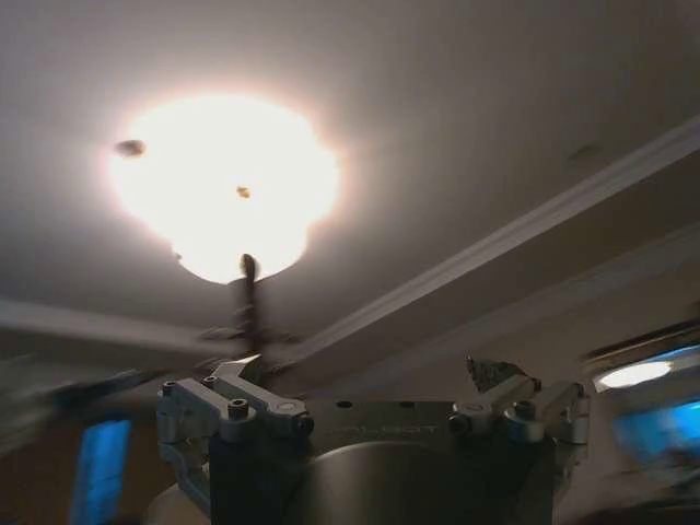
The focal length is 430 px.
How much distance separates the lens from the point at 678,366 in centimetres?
270.5

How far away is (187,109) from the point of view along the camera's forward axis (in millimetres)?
1466

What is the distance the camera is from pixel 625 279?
2953 mm
